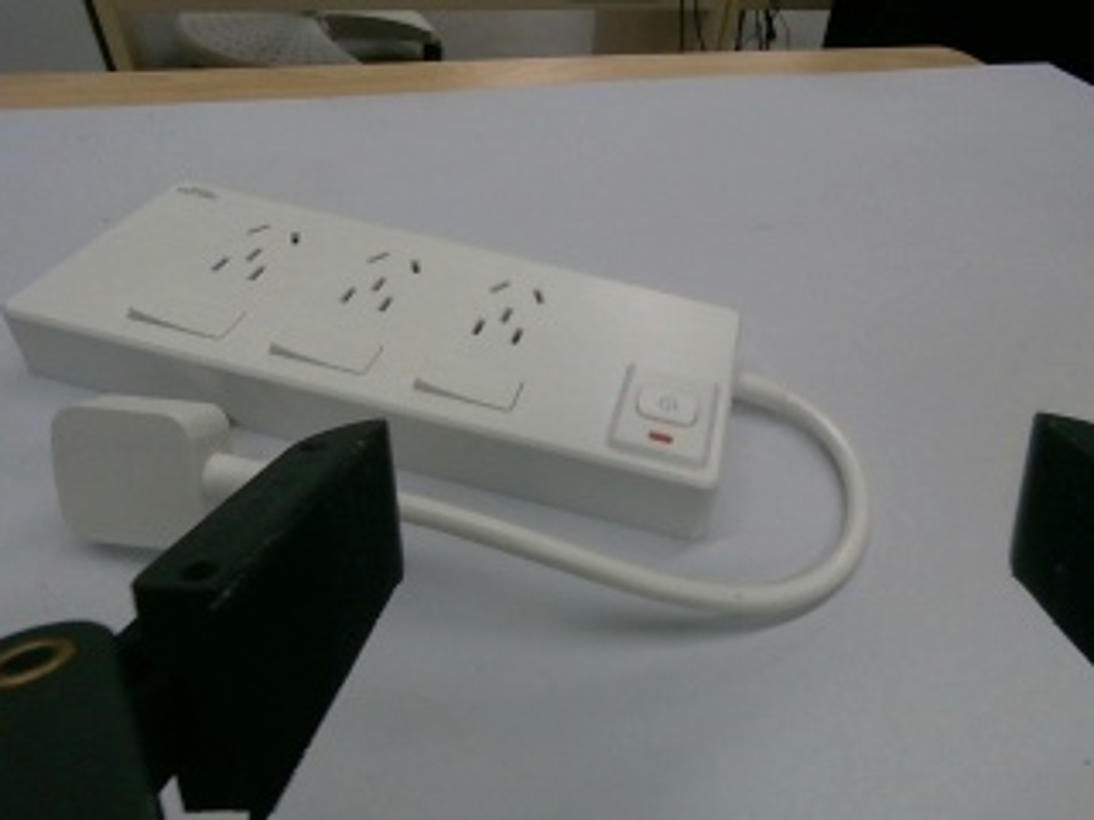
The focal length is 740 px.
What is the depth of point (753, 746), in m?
0.179
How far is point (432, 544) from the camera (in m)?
0.207
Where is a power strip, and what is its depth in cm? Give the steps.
Location: (316, 319)
Opposite edges: (61, 265), (722, 427)
Size in the image = √((722 - 61)² + (427 - 265)²) = 681 px
Physical size ≈ 21.0 cm
Distance from the camera = focal length × physical size / size in the image = 740 × 21.0 / 681 = 22.8 cm
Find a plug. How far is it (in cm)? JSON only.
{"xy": [145, 466], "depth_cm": 17.8}
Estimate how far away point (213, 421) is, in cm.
18.6
